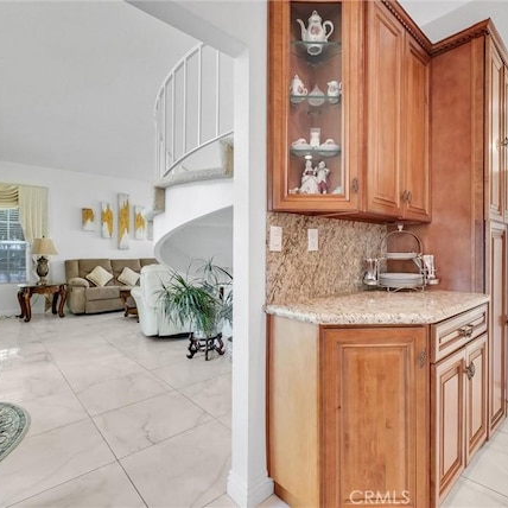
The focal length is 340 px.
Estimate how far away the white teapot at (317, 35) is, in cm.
162.3
